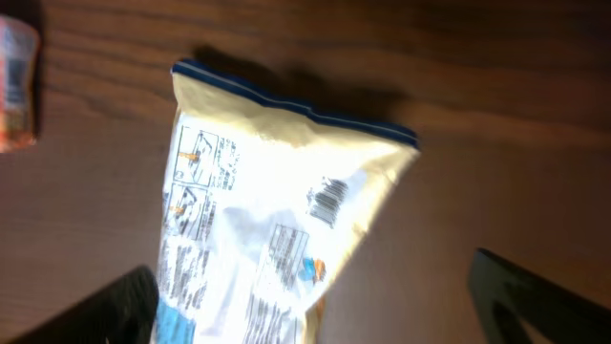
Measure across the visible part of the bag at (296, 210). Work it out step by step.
Real span ≈ 11.4 cm
Endpoints: (163, 201), (375, 216)
Span in the image = sqrt((375 - 163)^2 + (216 - 201)^2) = 213 px
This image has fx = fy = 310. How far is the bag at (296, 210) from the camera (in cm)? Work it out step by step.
Distance = focal length * real span / span in the image = 310 * 11.4 / 213 = 16.6 cm
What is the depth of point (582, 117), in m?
0.18
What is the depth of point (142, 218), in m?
0.21
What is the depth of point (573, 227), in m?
0.20
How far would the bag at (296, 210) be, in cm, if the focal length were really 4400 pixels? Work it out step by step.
Distance = focal length * real span / span in the image = 4400 * 11.4 / 213 = 235.5 cm
